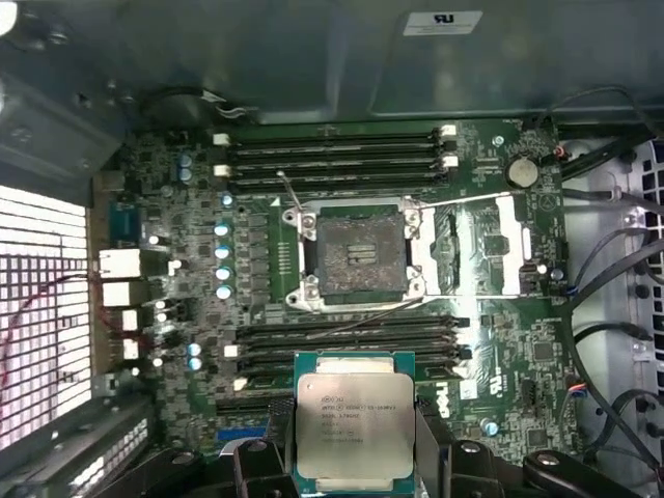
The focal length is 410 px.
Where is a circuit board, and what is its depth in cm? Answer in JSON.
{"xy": [305, 230], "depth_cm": 27.4}
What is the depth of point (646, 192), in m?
0.29
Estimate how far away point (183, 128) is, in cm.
27.6
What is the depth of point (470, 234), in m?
0.28
